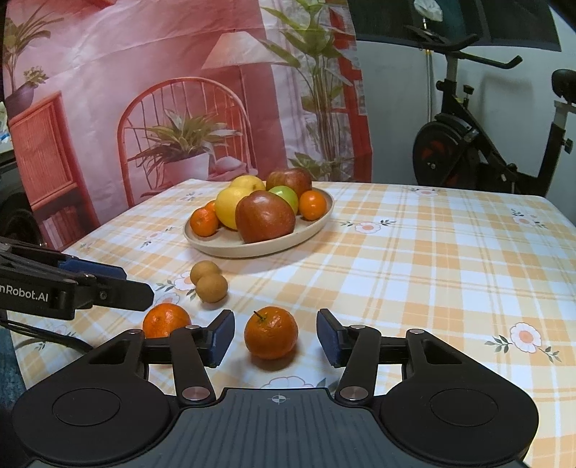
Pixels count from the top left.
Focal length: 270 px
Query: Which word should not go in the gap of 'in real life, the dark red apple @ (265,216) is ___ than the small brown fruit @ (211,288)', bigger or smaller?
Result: smaller
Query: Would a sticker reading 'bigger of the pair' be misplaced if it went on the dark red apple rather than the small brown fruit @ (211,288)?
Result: no
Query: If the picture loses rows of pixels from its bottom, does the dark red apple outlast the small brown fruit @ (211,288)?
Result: yes
